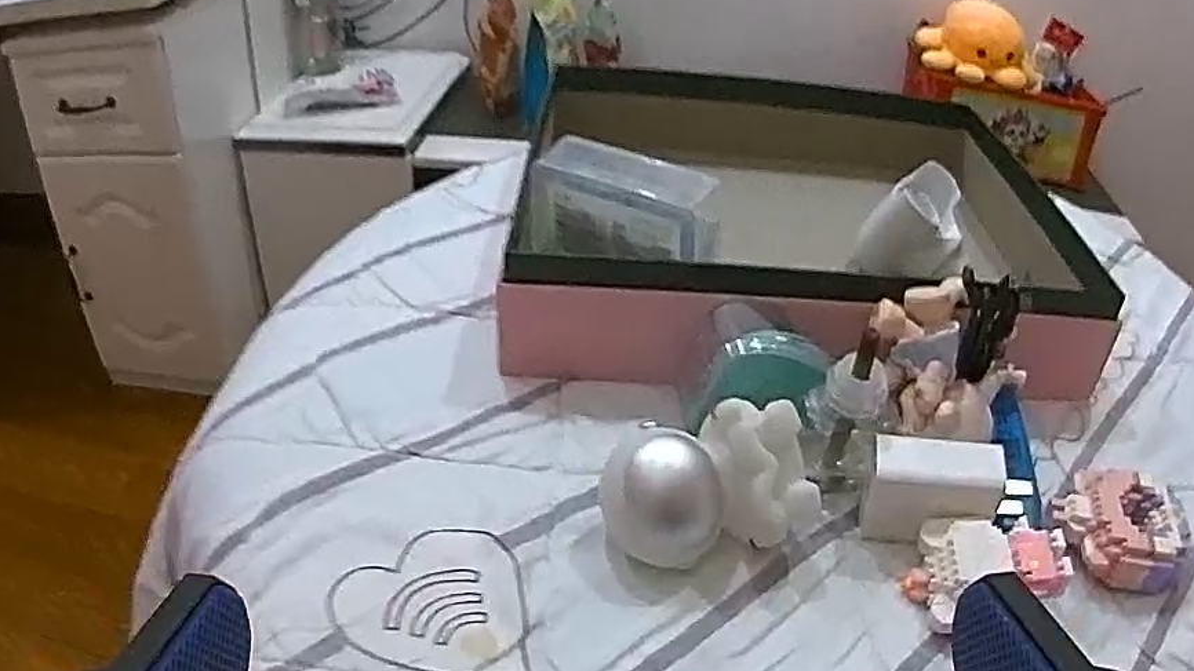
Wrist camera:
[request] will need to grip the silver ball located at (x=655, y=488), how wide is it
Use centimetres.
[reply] 4.1 cm
